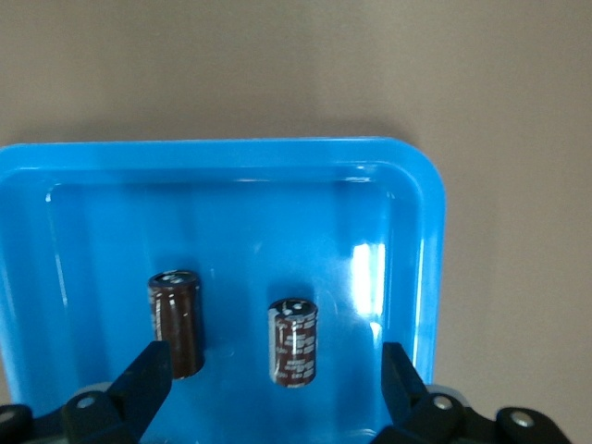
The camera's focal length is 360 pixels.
Prompt: what in-plane offset gets the end effector aligned with the brown capacitor at (173,289) in the wrist cam view
Options: right: 6 centimetres; down: 2 centimetres | right: 6 centimetres; up: 2 centimetres | left: 6 centimetres; up: 2 centimetres | left: 6 centimetres; down: 2 centimetres
Response: left: 6 centimetres; up: 2 centimetres

Prompt: Check whether the blue tray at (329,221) sits less than 6.9 centimetres away from the jaw tips.
Options: No | Yes
Response: No

Prompt: How far should the end effector advance along its axis to be level with the brown capacitor at (173,289)?
Options: 7 centimetres | 19 centimetres | 5 centimetres | 12 centimetres
Response: 5 centimetres

